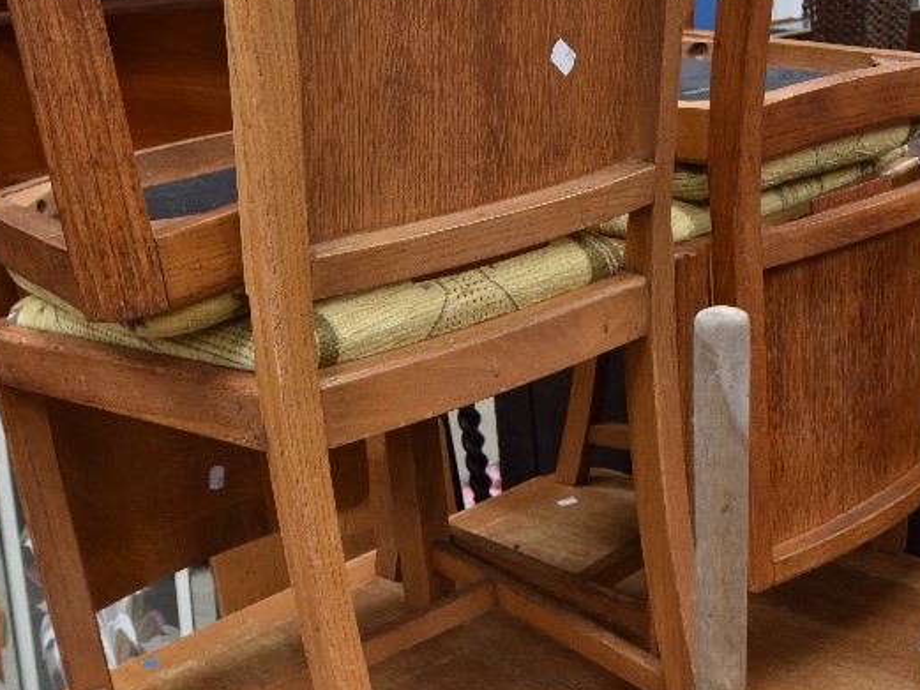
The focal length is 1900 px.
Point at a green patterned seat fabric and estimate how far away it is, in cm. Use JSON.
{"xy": [350, 311], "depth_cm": 152.8}
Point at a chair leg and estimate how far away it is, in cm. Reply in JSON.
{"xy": [59, 569], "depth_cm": 188.0}
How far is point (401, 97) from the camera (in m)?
1.49
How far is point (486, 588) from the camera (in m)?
2.11
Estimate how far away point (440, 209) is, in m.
1.55
